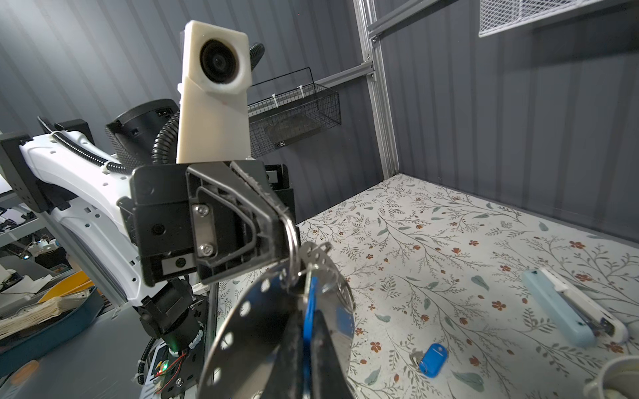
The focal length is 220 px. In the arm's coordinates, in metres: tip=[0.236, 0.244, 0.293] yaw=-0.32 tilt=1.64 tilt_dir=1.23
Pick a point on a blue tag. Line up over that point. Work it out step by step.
Blue tag: pixel (431, 363)
Spot straight below the gripper: (305, 322)
Offset right in the picture ≈ 0.103 m
Offset up in the picture ≈ 0.132 m, after correcting for the viewing angle (in raw pixels, the point is below the landing spot)
Picture right, in the arm's axes = (cos(yaw), sin(yaw)) = (cos(-0.32), sin(-0.32)) = (0.949, -0.315)
Picture up, in the arm's axes = (-sin(yaw), cos(yaw)) = (0.315, 0.949)
Move = offset right × picture right + offset up × picture up = 0.103 × (0.949, -0.315) + 0.132 × (0.315, 0.949) = (0.139, 0.093) m
New position = tip + move = (0.236, 0.244) + (0.139, 0.093) = (0.375, 0.337) m
Distance to move = √(0.139² + 0.093²) = 0.167 m
Already lined up (within 0.02 m)? 0.167 ≥ 0.02, so no
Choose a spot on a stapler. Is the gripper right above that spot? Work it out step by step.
Stapler: pixel (566, 306)
Spot straight below the gripper: (305, 322)
Offset right in the picture ≈ 0.288 m
Offset up in the picture ≈ 0.147 m
Picture right, in the arm's axes = (cos(yaw), sin(yaw)) = (cos(-0.32), sin(-0.32)) = (0.949, -0.315)
Picture up, in the arm's axes = (-sin(yaw), cos(yaw)) = (0.315, 0.949)
Move = offset right × picture right + offset up × picture up = 0.288 × (0.949, -0.315) + 0.147 × (0.315, 0.949) = (0.320, 0.049) m
New position = tip + move = (0.236, 0.244) + (0.320, 0.049) = (0.556, 0.293) m
Distance to move = √(0.320² + 0.049²) = 0.324 m
Lined up (within 0.02 m)? 0.324 ≥ 0.02, so no
